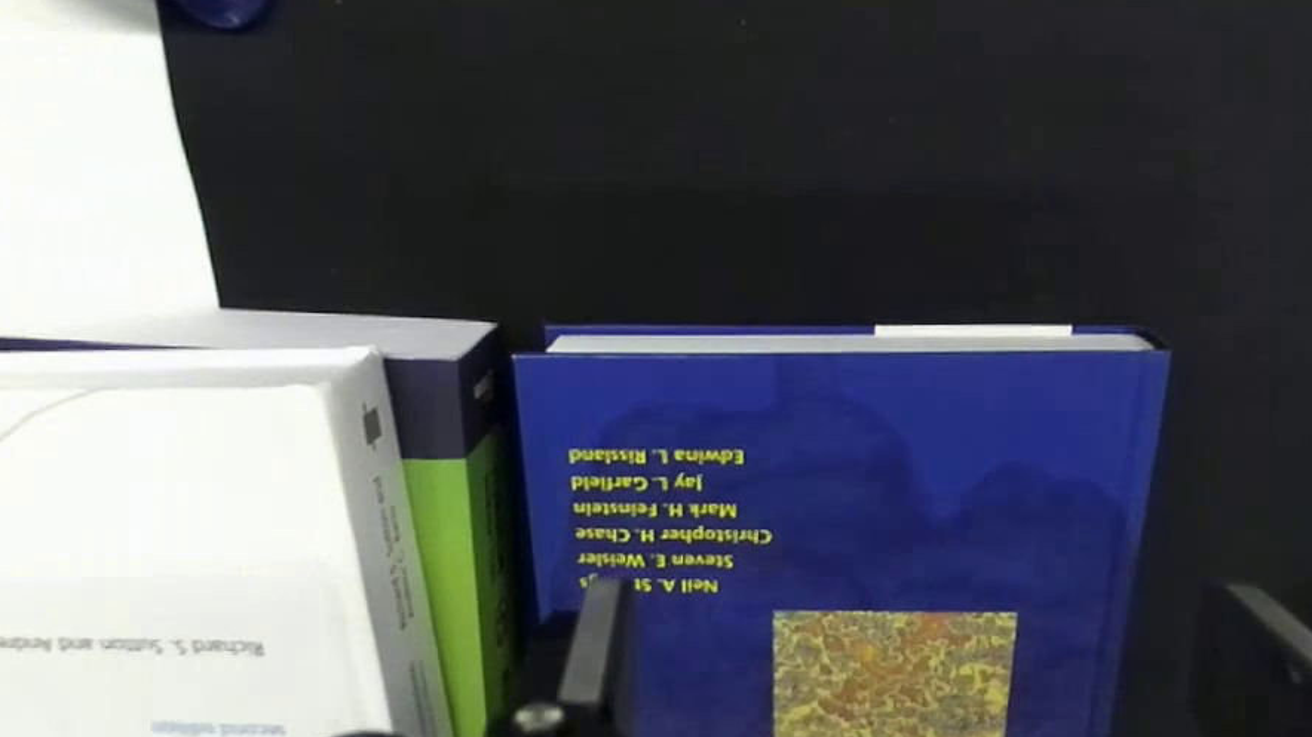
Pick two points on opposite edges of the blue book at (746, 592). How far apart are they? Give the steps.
Physical size: about 18.1 cm
Edges: (536, 592), (1128, 592)
Size in the image = 1128 - 536 = 592 px
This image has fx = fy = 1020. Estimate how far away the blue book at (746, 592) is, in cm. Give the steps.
Distance = focal length * physical size / size in the image = 1020 * 18.1 / 592 = 31.2 cm
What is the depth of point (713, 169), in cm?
29.7
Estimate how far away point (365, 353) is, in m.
0.273
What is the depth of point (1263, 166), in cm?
28.7
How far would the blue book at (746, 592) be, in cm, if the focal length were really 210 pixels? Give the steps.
Distance = focal length * physical size / size in the image = 210 * 18.1 / 592 = 6.4 cm
